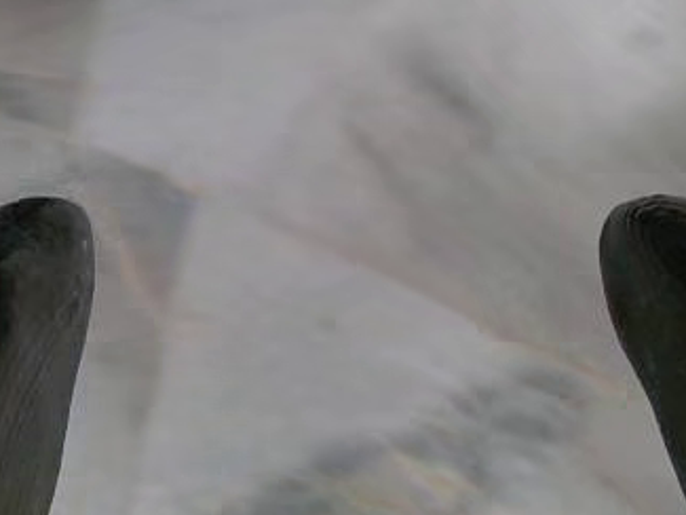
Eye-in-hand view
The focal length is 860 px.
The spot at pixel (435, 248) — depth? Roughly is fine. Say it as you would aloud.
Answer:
seventy-three centimetres
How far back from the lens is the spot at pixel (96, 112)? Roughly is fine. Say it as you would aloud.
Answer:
seventy-seven centimetres
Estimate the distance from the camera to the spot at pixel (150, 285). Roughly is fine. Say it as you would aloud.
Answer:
seventy-two centimetres
